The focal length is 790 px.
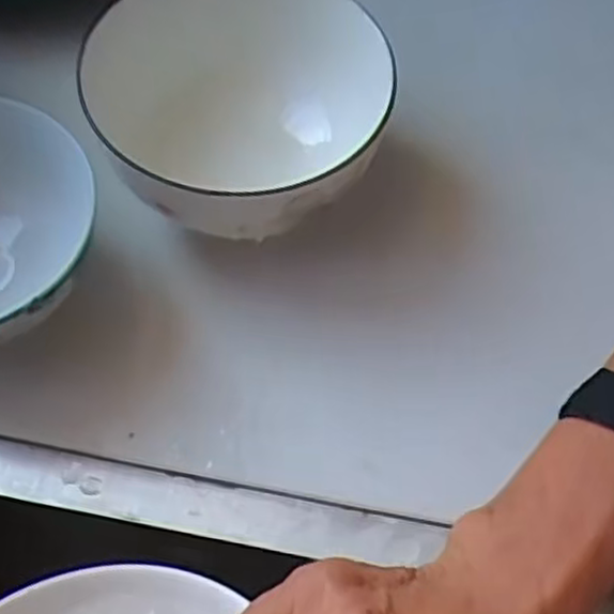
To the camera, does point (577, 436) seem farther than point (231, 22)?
No

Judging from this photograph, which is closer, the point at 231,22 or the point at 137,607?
the point at 137,607

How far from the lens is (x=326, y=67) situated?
37.9 centimetres

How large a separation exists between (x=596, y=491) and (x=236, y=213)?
0.173 m

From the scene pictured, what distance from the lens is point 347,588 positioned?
24.7 cm

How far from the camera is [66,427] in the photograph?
1.098ft

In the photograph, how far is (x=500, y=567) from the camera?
271 mm

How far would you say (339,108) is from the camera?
15.11 inches

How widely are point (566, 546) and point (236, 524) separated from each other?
0.128 m

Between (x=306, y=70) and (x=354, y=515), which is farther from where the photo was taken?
(x=306, y=70)

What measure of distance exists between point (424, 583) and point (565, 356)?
536mm

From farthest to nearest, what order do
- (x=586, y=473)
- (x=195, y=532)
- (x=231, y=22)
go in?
(x=231, y=22), (x=195, y=532), (x=586, y=473)

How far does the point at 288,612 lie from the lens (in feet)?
0.837

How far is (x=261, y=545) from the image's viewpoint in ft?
1.032

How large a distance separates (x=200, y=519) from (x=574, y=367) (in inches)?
21.39

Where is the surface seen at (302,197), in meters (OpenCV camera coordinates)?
(-0.002, -0.043, 0.316)

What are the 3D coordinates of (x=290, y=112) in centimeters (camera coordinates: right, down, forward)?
(-0.8, -9.4, 39.1)

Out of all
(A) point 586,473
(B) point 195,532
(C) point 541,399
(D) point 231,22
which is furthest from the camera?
(C) point 541,399

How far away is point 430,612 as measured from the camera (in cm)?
24.9

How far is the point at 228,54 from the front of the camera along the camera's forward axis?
0.379m

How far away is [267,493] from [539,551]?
0.111 metres

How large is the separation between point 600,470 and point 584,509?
1.6cm

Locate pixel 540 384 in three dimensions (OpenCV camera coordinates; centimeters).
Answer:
(22.7, 7.5, 75.8)
